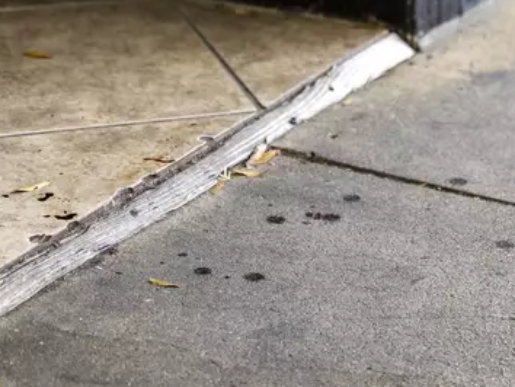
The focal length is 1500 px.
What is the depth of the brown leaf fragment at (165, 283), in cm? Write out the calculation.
Endpoints: (147, 280), (179, 288)
Physical size ≈ 7.8 cm
Size in the image = √((179 − 147)² + (288 − 280)²) = 33 px
Depth = focal length × physical size / size in the image = 1500 × 7.8 / 33 = 354.5 cm
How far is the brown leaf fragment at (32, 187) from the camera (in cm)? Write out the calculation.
Endpoints: (14, 192), (50, 182)
Physical size ≈ 9.7 cm
Size in the image = √((50 − 14)² + (192 − 182)²) = 37 px
Depth = focal length × physical size / size in the image = 1500 × 9.7 / 37 = 393.2 cm
